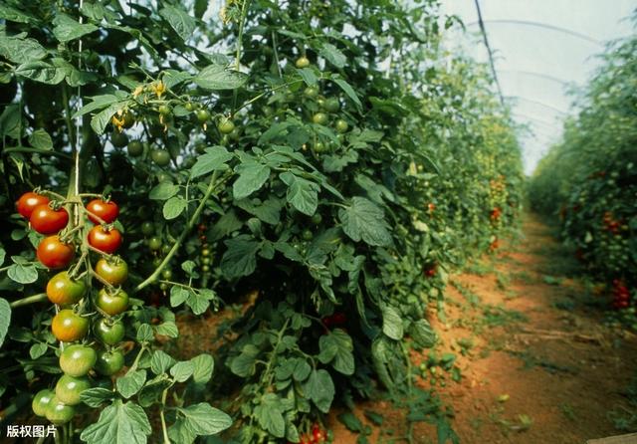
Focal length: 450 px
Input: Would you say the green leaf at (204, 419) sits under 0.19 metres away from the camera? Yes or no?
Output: No.
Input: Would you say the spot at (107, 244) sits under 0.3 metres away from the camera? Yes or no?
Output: No.
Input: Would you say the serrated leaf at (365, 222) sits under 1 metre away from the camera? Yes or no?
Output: Yes.
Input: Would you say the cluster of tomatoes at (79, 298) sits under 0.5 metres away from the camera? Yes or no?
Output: Yes.
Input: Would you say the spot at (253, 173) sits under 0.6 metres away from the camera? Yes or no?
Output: Yes.
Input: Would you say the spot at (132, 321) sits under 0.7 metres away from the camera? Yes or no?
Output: Yes.
